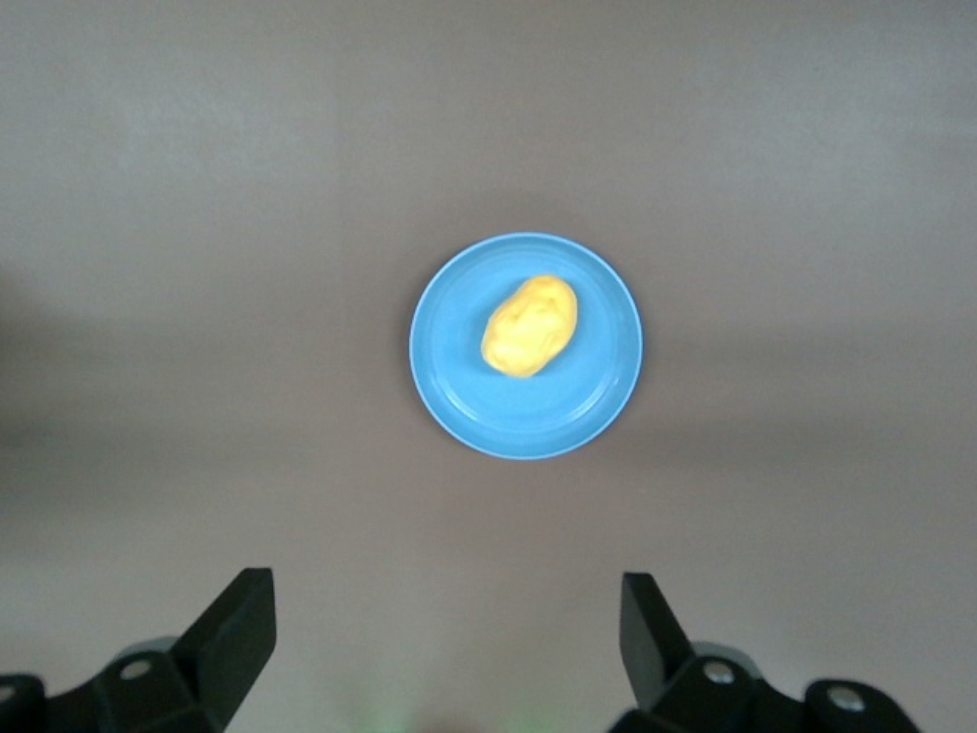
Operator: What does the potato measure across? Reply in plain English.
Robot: roughly 5.9 cm
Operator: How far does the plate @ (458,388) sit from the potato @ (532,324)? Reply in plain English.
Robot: Just about 10.2 cm.
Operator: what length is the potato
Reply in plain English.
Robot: 9.2 cm, roughly.
